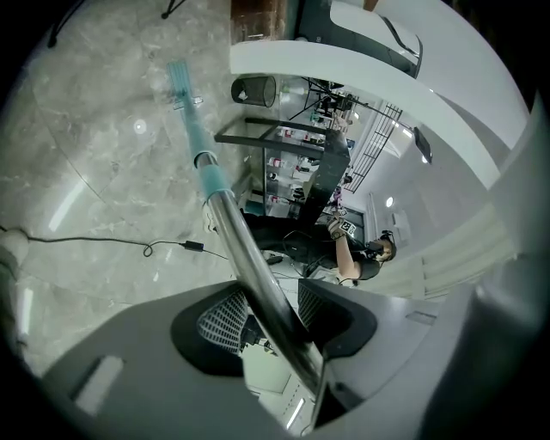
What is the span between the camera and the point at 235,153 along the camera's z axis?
1.066 meters

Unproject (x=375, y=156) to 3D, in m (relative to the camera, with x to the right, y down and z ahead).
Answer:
(5.211, -3.263, 5.426)

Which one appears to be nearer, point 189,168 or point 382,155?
point 189,168

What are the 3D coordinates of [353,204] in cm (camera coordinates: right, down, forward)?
(496.0, -95.1, 748.9)

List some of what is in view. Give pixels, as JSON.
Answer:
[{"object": "metal pole", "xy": [249, 257]}]

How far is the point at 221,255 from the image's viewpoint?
4.774 ft

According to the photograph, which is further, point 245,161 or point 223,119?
point 245,161

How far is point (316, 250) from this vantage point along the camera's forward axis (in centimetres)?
86.7

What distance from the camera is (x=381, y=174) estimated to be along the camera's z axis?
5.806 m

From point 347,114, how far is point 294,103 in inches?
234.95

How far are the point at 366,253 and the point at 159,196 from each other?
134.4cm

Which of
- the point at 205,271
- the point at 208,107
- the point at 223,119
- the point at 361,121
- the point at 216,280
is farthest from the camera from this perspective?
the point at 361,121

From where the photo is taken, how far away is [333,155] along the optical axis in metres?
0.607

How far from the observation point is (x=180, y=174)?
0.611 meters

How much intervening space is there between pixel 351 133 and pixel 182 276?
25.246ft

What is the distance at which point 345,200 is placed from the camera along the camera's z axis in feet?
25.115

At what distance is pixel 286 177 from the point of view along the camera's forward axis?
1127mm

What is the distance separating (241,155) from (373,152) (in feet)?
24.180
